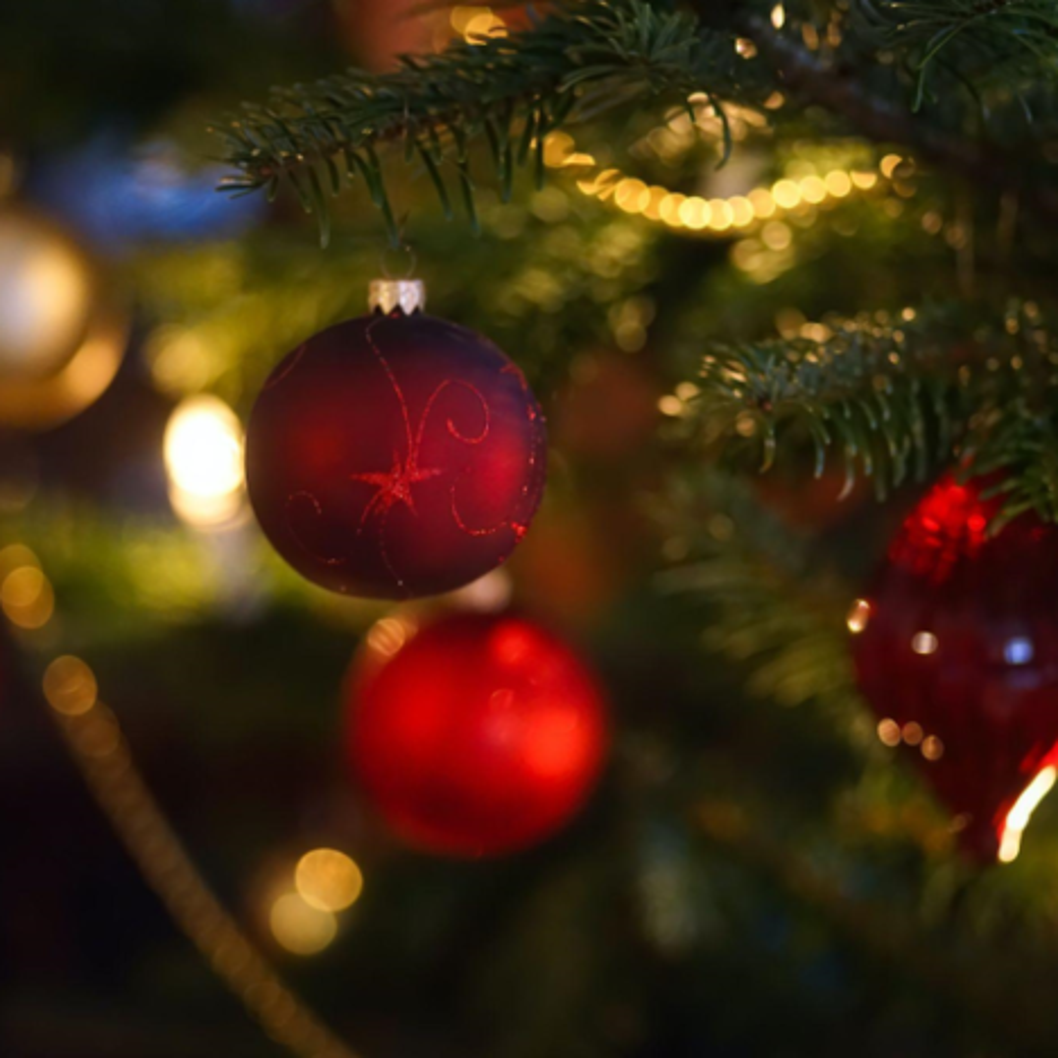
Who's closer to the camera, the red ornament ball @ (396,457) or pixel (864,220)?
red ornament ball @ (396,457)

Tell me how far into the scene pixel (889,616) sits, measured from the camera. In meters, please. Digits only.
0.470

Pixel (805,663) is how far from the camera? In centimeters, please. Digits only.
60.1

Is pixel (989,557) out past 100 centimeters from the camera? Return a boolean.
false

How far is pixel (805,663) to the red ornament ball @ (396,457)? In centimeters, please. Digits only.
21.4

